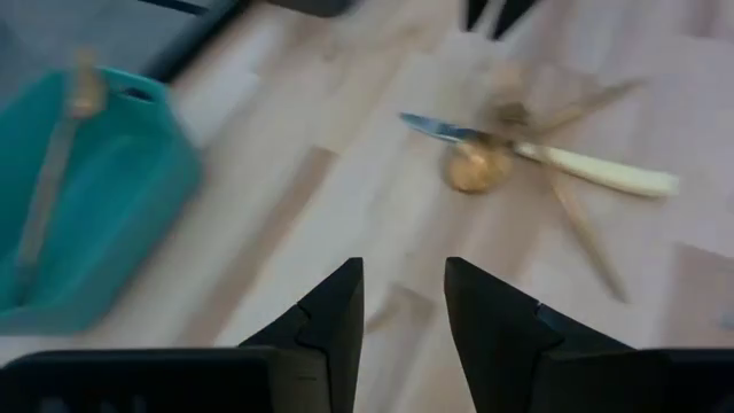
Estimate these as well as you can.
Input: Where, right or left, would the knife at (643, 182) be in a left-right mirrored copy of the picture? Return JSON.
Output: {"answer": "left"}
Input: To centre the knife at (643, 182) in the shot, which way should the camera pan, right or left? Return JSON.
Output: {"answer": "right"}
